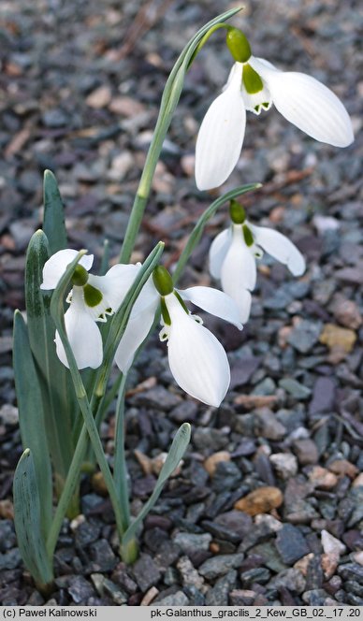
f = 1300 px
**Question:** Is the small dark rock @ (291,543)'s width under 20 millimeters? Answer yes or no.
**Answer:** yes

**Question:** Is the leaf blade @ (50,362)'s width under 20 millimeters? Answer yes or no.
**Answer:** yes

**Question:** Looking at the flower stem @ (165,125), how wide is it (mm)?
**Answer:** Probably around 3 millimeters.

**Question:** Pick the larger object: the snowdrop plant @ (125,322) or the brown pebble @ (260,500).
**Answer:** The snowdrop plant is larger.

